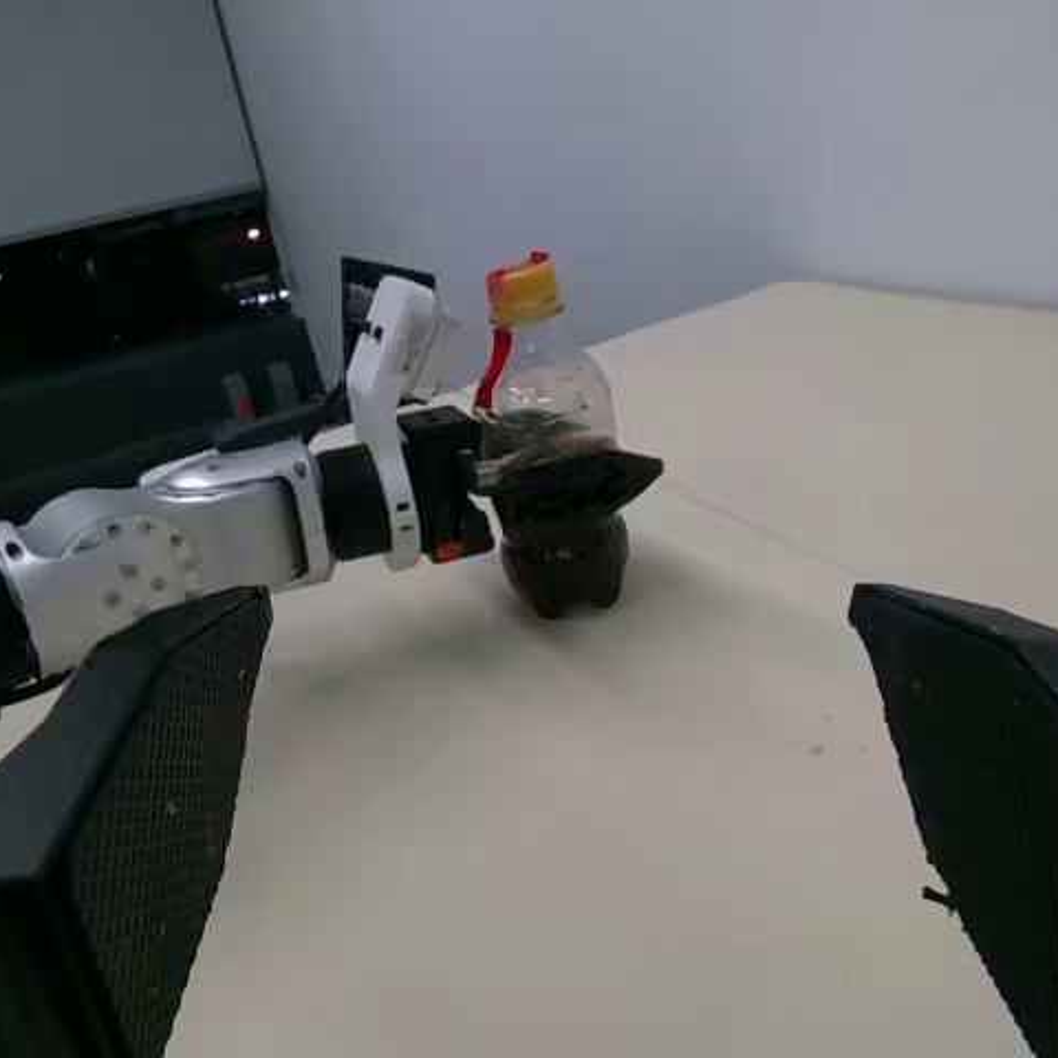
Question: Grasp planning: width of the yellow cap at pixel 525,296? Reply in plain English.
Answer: 30 millimetres, roughly.

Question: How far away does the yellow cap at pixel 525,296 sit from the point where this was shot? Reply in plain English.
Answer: Estimated at 378 millimetres.

